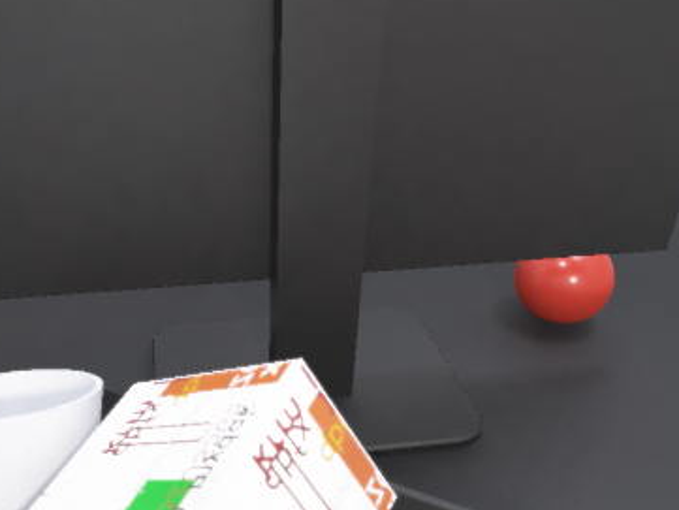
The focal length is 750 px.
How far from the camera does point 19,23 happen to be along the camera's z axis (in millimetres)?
394

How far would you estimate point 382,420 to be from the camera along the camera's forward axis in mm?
509

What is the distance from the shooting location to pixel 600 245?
1.822 feet

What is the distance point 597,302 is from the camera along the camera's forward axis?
2.045 feet

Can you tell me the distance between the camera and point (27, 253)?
45.0 centimetres

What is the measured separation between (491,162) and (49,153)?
274 millimetres

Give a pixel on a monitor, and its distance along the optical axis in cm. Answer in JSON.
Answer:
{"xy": [249, 79], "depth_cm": 43.9}

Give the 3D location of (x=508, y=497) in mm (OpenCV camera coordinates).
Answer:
(103, 148, 467)

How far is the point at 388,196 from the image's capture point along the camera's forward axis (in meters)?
0.496

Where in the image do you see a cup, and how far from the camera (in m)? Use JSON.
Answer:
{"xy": [2, 452], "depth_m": 0.277}

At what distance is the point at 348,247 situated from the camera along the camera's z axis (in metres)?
0.475

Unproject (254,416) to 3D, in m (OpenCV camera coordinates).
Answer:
(-0.027, 0.052, 0.238)

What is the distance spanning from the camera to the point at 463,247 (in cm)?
52.8
